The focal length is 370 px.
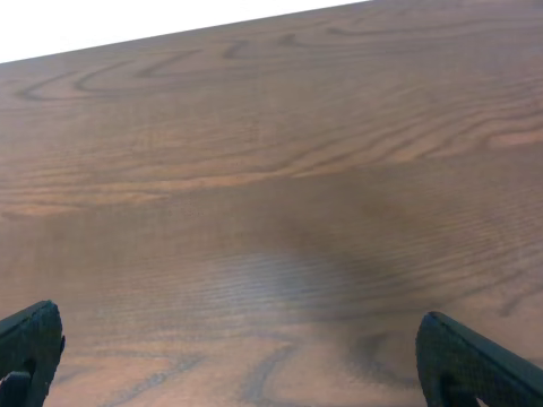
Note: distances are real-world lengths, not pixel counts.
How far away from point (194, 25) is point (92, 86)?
0.203 m

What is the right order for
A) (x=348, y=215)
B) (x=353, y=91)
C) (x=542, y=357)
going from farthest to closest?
(x=353, y=91), (x=348, y=215), (x=542, y=357)

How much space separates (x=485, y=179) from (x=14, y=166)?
56.6cm

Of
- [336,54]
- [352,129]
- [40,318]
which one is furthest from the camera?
[336,54]

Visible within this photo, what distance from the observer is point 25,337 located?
7.5cm

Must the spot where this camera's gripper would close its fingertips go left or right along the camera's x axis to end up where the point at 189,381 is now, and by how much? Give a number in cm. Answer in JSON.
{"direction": "left", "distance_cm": 6.0}

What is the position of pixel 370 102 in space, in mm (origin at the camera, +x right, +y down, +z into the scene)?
(125, -130, 481)

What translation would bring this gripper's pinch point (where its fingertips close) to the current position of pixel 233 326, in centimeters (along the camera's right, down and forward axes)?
(-2.6, 7.6, 23.5)

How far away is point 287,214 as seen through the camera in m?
0.393

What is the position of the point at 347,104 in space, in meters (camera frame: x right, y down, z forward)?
(0.097, -0.127, 0.481)

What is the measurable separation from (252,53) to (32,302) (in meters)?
0.443

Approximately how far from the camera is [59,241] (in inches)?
15.21

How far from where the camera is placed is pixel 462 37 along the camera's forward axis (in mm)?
544

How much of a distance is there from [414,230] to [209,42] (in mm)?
424

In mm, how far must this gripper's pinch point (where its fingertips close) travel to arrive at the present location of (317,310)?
253

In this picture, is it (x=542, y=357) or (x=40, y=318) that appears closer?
(x=40, y=318)

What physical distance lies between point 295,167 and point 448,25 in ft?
1.145

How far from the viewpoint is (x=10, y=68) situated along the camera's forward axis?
1.903 feet

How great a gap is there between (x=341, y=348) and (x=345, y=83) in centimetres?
34.4

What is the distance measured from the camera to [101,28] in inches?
23.37

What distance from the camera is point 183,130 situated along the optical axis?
1.547ft

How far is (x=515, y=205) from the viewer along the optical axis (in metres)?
0.386

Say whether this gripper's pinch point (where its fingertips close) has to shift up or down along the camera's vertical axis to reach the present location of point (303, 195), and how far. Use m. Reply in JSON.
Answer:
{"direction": "up", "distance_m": 0.044}

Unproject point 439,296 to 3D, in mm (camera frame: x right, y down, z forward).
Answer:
(147, 82, 338)

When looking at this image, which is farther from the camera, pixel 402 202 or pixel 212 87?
pixel 212 87

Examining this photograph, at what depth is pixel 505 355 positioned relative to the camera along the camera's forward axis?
75 mm

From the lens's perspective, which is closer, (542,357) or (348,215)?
(542,357)
